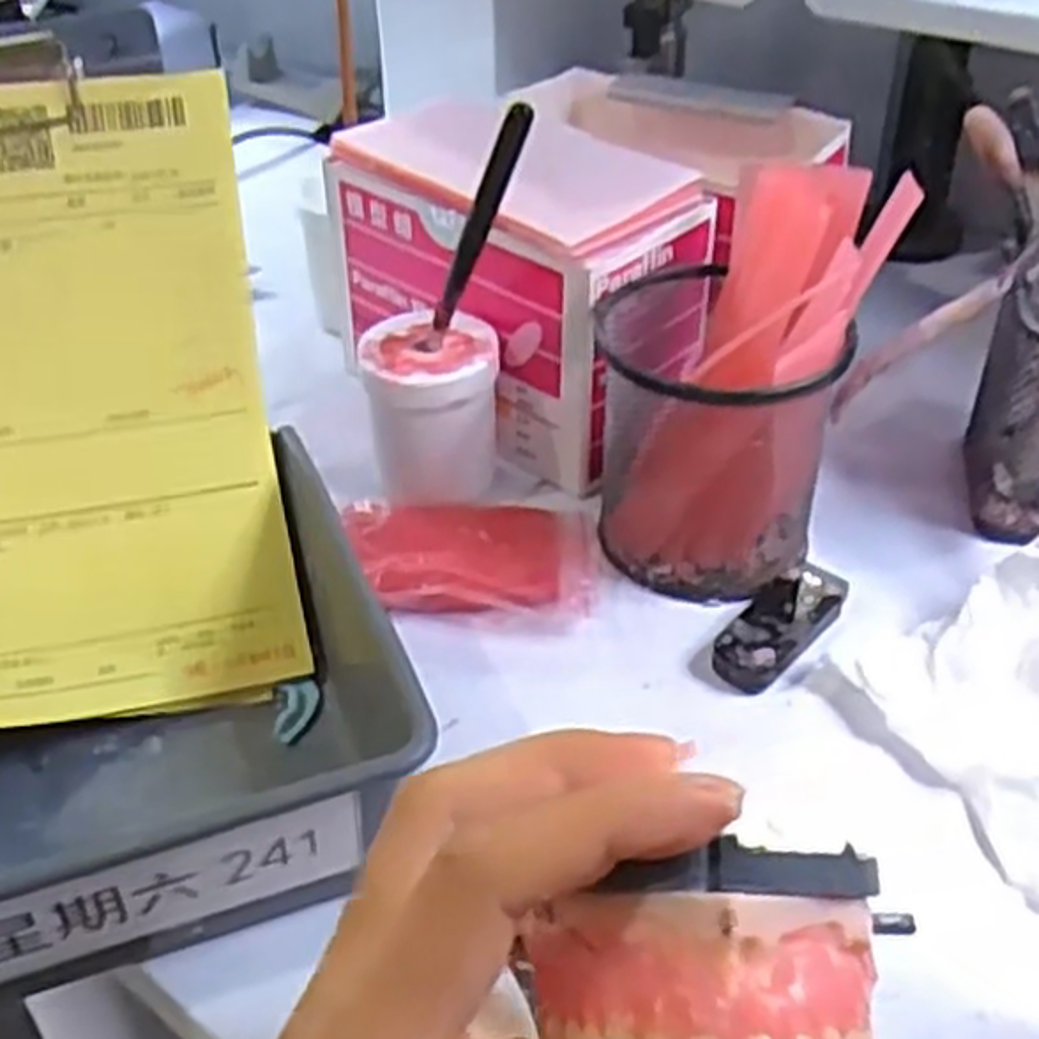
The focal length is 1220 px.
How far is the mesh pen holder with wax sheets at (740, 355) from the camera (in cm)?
44.5
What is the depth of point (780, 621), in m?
0.430
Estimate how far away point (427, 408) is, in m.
0.472
